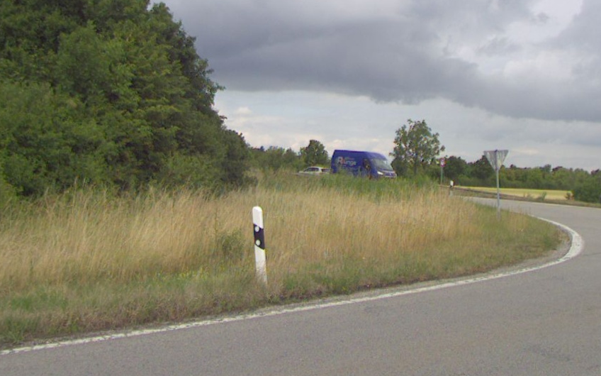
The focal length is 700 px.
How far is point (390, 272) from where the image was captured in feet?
32.8

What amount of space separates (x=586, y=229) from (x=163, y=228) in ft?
39.7

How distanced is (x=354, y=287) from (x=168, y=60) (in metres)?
19.6

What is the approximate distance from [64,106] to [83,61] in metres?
2.22

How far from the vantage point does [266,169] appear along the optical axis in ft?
136

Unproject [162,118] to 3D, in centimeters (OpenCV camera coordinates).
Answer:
(-514, -248, 2560)

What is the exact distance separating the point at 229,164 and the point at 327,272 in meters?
22.4

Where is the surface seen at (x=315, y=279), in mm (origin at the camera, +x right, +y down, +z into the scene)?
(173, 1098, 8849)

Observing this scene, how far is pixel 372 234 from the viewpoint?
14857 millimetres

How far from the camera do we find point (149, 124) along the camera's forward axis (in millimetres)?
23851

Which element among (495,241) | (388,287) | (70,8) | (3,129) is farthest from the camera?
(70,8)

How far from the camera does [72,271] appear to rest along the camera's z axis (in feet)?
27.8

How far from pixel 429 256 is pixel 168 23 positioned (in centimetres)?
2014

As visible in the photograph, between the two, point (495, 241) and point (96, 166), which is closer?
point (495, 241)

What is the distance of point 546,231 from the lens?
18.0 meters

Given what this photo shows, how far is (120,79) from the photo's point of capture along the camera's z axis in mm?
23318

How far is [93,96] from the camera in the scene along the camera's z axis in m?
22.6

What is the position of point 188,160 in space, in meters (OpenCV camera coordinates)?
(-3.52, -0.82, 21.70)

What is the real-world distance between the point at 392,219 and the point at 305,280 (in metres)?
8.44

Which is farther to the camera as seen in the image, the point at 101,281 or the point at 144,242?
the point at 144,242

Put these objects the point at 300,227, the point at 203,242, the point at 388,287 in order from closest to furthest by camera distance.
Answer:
the point at 388,287
the point at 203,242
the point at 300,227

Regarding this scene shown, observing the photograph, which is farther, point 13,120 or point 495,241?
point 13,120

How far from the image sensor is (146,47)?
25450mm
